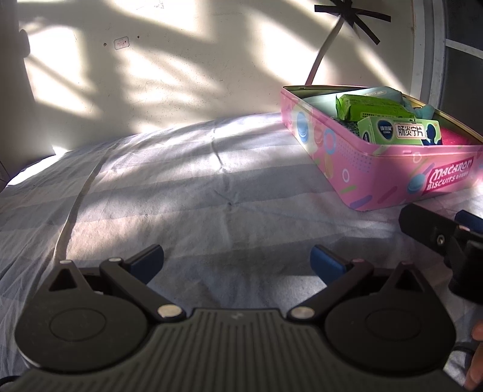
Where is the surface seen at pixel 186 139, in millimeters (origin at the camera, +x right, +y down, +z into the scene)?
(-87, -95, 384)

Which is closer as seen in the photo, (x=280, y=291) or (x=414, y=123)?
(x=280, y=291)

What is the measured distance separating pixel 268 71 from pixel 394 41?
1.242 feet

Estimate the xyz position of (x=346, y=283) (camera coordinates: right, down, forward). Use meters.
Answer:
(0.042, 0.034, 0.073)

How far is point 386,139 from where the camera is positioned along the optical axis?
0.18 metres

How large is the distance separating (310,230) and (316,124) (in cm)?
13.3

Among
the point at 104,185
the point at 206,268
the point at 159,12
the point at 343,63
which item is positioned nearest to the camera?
the point at 206,268

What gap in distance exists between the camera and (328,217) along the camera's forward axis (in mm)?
198

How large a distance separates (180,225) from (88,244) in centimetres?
10.6

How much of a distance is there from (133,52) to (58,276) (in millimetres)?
461

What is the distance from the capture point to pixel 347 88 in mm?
399

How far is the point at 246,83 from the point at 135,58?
9.64 inches

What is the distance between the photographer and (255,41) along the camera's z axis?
38.4cm

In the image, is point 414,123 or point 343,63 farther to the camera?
point 343,63

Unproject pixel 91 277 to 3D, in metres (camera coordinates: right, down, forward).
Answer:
(-0.062, 0.036, 0.078)

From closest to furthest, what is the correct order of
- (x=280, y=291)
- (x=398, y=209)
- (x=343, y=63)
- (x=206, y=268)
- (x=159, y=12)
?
(x=280, y=291)
(x=206, y=268)
(x=398, y=209)
(x=159, y=12)
(x=343, y=63)

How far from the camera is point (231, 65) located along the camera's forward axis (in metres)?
0.41

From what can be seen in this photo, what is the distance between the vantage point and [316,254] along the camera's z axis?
123mm

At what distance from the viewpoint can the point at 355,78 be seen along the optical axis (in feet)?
1.46

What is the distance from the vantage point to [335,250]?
16.7 cm

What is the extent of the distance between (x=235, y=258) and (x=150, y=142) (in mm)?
317

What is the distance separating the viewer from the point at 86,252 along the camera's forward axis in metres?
0.19
